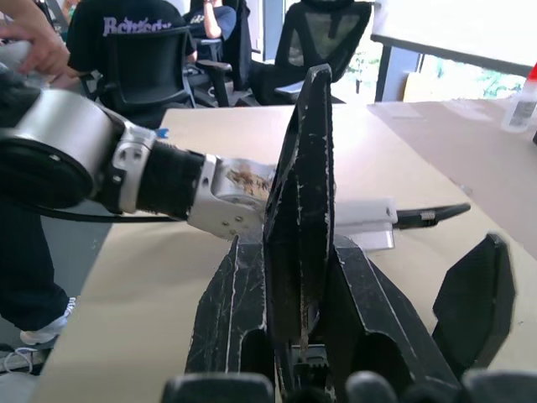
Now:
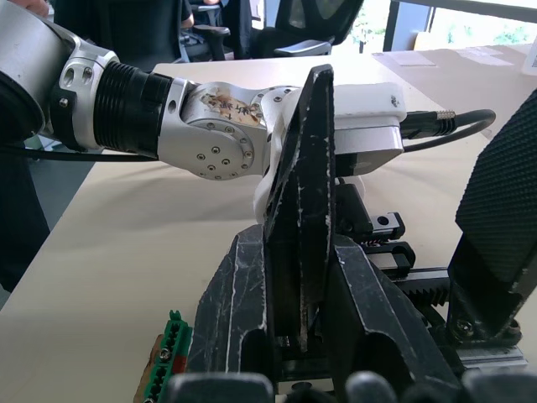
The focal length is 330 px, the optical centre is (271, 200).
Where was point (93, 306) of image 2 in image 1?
[127, 358]
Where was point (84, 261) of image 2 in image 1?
[115, 315]
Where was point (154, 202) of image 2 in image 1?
[174, 258]
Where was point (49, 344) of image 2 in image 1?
[91, 395]
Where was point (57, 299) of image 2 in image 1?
[94, 351]
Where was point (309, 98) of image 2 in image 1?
on the gripper
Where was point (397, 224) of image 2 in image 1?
hidden
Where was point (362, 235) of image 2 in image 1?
hidden
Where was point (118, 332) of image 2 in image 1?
[151, 384]
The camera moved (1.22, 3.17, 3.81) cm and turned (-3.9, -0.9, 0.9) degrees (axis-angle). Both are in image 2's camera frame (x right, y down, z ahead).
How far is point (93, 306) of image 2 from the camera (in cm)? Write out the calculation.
Match in image 1: (127, 358)
Lens distortion: small
With the camera's turn undone = (127, 358) rotated by (3.9, 0.9, -0.9) degrees = (139, 332)
Shift in x = 139 - 93 = 46 px
Pixels from centre = 139 - 271 = -132 px
Depth = (focal length * move right - pixels from centre * move ahead) / shift = (330 * 1.22 - (-132) * 3.81) / 46 = (402.6 - (-502.92)) / 46 = 905.52 / 46 = 19.7 cm
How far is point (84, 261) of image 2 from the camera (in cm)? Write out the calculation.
Match in image 1: (115, 315)
Lens distortion: small
With the camera's turn undone = (115, 315) rotated by (3.9, 0.9, -0.9) degrees = (126, 292)
Shift in x = 126 - 84 = 42 px
Pixels from centre = 126 - 271 = -145 px
Depth = (focal length * move right - pixels from centre * move ahead) / shift = (330 * 1.22 - (-145) * 3.81) / 42 = (402.6 - (-552.45)) / 42 = 955.05 / 42 = 22.7 cm
